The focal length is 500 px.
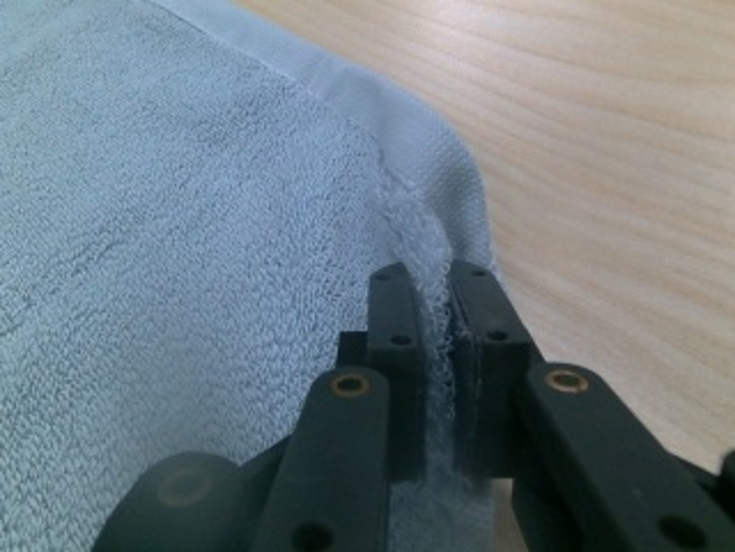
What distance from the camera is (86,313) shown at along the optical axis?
12.7cm

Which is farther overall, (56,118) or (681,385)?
(56,118)

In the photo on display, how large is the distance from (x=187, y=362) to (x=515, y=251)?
0.266 feet

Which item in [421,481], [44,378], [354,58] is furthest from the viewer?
[354,58]

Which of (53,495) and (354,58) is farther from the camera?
(354,58)

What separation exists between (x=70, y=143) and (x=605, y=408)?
0.185m

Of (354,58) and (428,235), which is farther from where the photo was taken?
(354,58)

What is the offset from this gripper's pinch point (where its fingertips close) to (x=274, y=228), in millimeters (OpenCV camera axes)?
(-37, -19, 20)

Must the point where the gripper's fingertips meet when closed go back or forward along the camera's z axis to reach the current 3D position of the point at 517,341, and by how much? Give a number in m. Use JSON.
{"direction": "back", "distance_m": 0.036}

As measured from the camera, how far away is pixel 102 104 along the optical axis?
182mm

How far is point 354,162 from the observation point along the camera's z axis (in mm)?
141

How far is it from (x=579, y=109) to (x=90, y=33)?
189 mm

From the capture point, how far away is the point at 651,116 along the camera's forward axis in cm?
13.5

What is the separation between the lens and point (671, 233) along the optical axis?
0.384ft

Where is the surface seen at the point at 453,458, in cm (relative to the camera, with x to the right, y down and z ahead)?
(1.5, 3.1, 8.6)

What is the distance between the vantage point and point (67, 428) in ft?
0.349

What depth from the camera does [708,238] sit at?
0.115 m

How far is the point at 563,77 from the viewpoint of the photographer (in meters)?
0.148

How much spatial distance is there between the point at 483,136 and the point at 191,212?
0.283 ft

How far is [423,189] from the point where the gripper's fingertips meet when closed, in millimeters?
29

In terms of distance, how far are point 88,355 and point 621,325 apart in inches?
4.81

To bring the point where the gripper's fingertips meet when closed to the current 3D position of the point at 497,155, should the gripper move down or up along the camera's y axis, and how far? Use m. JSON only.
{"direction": "up", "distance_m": 0.039}

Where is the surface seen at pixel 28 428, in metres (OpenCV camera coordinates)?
(-0.072, 0.033, 0.108)

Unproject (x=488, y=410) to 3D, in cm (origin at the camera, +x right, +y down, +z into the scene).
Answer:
(1.9, 2.1, 7.8)

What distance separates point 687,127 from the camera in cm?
13.1

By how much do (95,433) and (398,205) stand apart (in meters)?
0.083

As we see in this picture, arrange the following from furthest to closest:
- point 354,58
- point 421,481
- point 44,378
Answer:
1. point 354,58
2. point 44,378
3. point 421,481
